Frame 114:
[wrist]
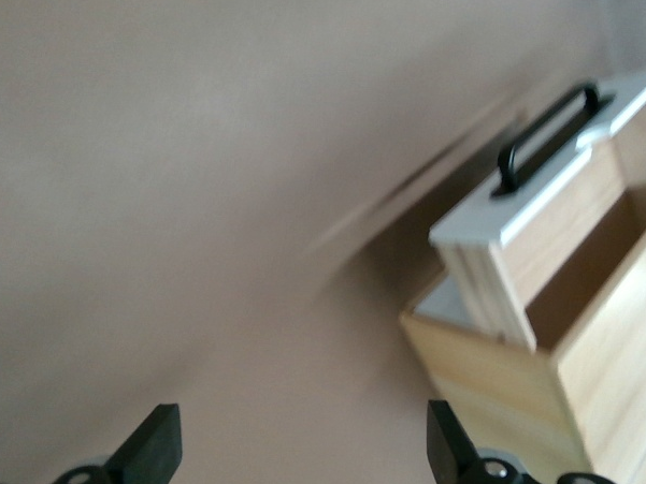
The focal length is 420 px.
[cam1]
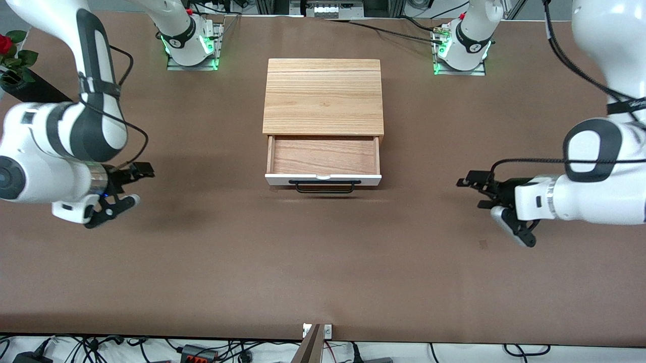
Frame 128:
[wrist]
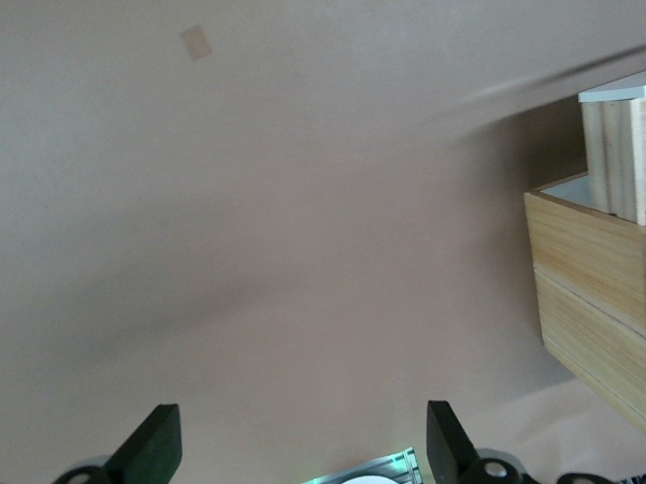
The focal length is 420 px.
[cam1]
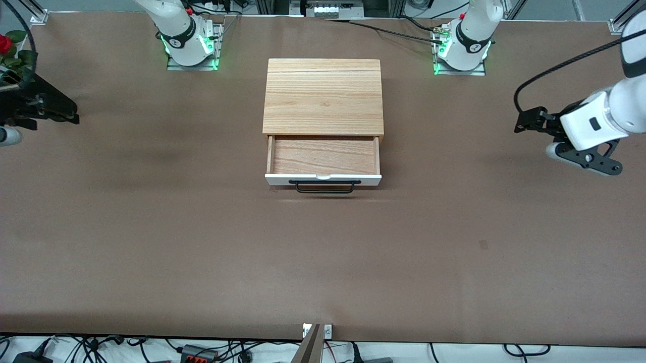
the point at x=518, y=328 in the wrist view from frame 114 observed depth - 36.0 centimeters
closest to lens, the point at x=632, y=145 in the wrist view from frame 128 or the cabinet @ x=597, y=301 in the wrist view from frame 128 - the point at x=632, y=145 in the wrist view from frame 128
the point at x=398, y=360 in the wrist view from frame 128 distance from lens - 60.5 centimeters
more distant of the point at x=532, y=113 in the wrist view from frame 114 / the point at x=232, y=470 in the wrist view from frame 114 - the point at x=532, y=113 in the wrist view from frame 114
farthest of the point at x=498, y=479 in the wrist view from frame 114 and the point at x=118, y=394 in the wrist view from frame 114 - the point at x=118, y=394 in the wrist view from frame 114
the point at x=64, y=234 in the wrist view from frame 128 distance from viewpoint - 49.9 centimeters
